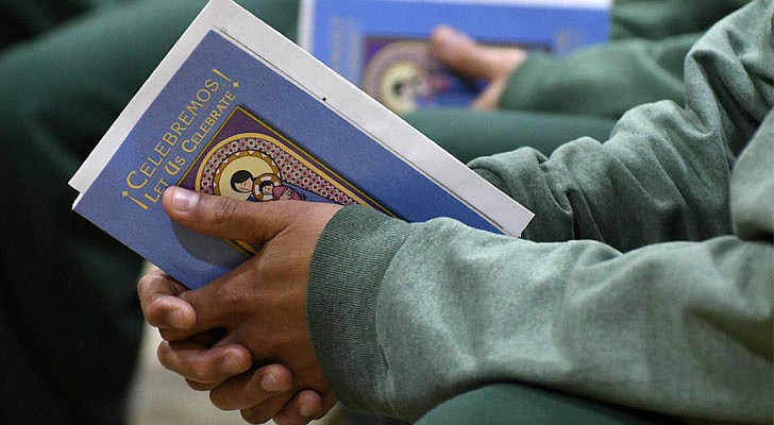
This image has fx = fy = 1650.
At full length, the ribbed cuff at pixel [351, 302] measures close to 11.0 centimetres.
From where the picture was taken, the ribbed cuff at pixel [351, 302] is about 90.5 centimetres away.
